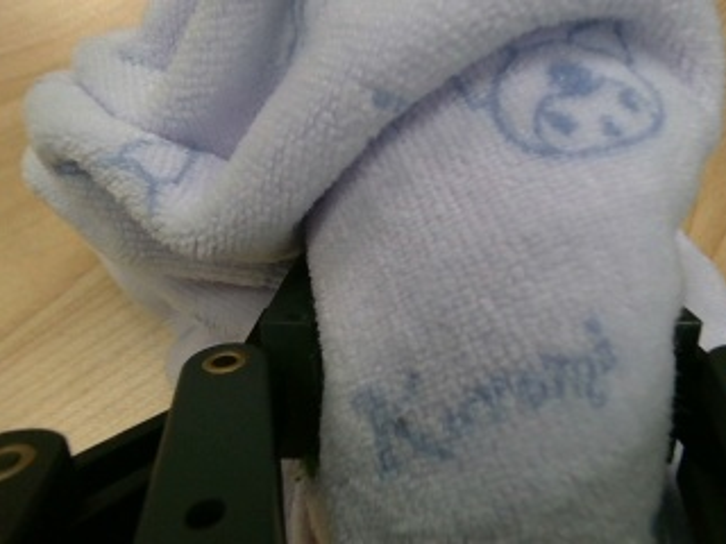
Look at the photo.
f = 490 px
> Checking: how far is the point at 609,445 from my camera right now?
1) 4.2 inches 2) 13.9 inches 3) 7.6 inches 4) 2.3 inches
4) 2.3 inches
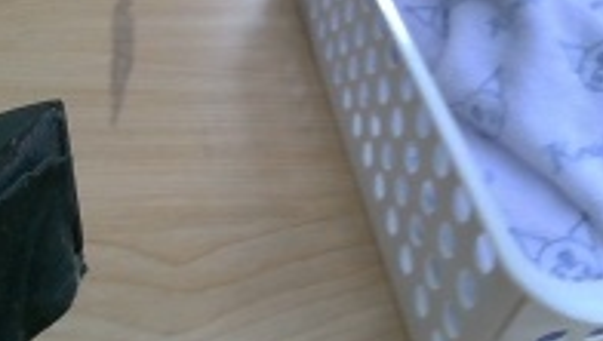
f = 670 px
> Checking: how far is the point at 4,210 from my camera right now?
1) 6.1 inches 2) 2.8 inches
2) 2.8 inches
